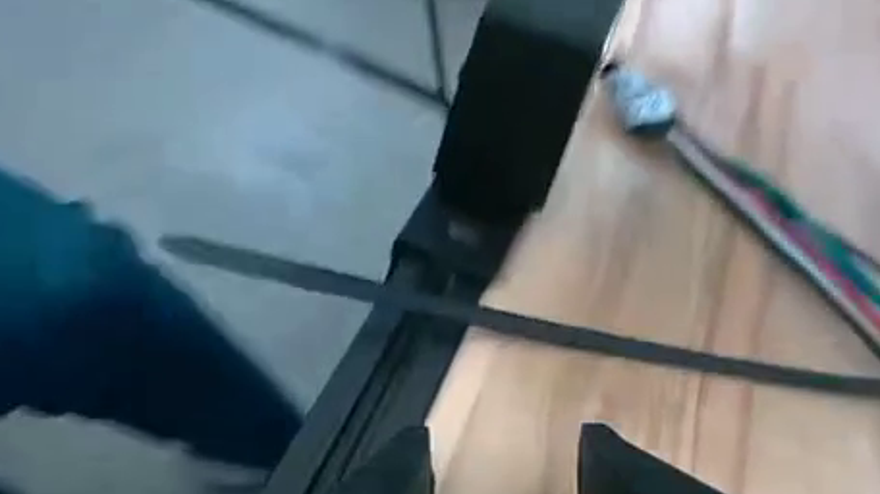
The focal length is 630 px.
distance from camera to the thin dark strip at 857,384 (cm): 15.7
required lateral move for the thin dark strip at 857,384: right
